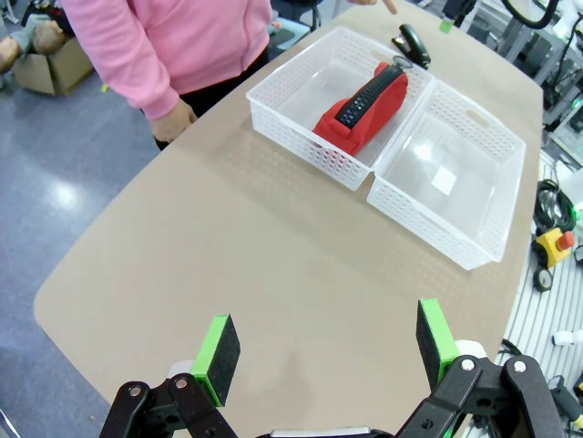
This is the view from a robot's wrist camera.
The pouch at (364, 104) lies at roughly 43.6 cm from the camera.
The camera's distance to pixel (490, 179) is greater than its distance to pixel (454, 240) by 12.4 cm.
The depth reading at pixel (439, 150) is 55.3 cm.
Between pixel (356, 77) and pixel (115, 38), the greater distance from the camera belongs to pixel (356, 77).
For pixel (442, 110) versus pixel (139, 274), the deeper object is pixel (442, 110).
